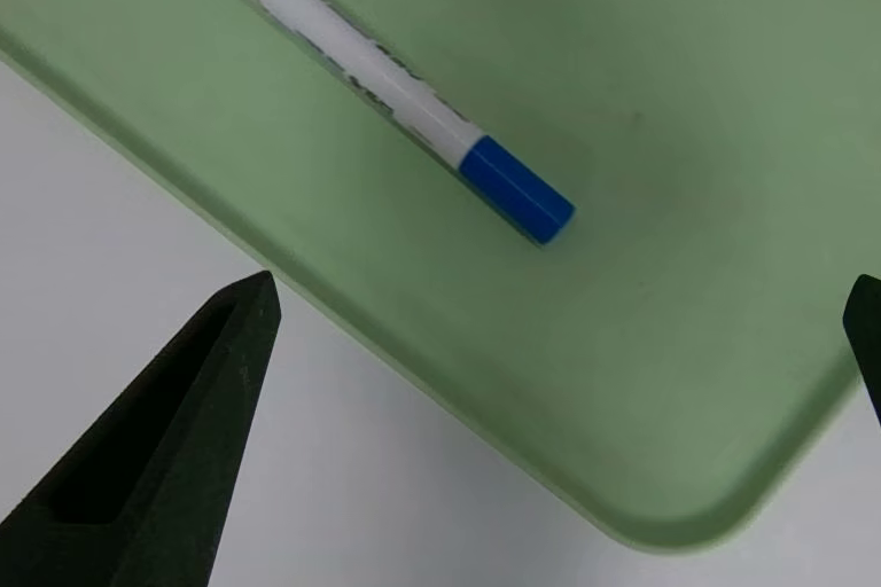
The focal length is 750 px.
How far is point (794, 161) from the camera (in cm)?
24.7
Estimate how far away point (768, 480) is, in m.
0.25
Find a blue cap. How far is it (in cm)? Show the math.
Location: (516, 192)
Endpoints: (469, 152), (560, 229)
Size in the image = √((560 − 469)² + (229 − 152)²) = 119 px
Physical size ≈ 3.8 cm
Distance from the camera = focal length × physical size ÷ size in the image = 750 × 3.8 ÷ 119 = 23.9 cm
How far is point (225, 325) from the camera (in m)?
0.10
